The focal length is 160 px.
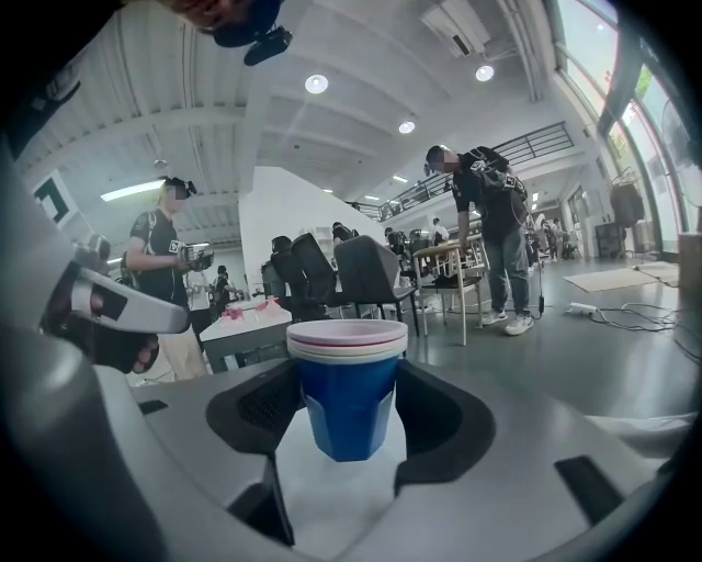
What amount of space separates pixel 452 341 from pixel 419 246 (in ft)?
6.784

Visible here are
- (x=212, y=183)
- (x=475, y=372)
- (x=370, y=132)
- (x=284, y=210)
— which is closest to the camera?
(x=475, y=372)

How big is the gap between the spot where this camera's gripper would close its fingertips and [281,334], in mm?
684

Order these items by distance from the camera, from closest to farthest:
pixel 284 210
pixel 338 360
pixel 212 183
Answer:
pixel 338 360, pixel 212 183, pixel 284 210

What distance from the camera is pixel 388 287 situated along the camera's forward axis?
36.49 inches

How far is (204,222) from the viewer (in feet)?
10.880

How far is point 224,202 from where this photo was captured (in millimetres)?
2547

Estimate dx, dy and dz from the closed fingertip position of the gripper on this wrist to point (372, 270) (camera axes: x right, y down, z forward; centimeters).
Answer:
(13.3, -9.7, 84.9)

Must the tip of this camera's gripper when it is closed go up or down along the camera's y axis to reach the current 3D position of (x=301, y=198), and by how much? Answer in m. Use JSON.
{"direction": "up", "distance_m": 2.017}

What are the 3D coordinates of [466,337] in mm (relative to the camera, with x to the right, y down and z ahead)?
(847, 435, 1027)

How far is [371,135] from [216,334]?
24.035 feet

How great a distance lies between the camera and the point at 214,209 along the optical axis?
9.854 feet

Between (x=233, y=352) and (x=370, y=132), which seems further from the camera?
(x=370, y=132)

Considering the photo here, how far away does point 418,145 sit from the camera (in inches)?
187.85

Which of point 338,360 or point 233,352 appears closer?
point 338,360

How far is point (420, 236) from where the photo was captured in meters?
2.748

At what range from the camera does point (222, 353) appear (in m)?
0.552

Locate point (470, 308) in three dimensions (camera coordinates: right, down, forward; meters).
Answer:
(1.262, 0.328, 1.516)

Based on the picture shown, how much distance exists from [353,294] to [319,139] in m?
6.523

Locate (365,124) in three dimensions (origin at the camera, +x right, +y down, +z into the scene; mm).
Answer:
(528, -5391, 4563)

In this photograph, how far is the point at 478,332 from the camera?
104.5 centimetres

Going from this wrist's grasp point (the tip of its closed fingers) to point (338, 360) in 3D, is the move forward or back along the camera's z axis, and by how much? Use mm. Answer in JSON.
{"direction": "back", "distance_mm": 45}

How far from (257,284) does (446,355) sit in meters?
2.817

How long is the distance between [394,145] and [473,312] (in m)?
6.796

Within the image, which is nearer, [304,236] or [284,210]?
[304,236]

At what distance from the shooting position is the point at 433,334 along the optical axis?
4.050ft

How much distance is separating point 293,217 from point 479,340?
382.0 centimetres
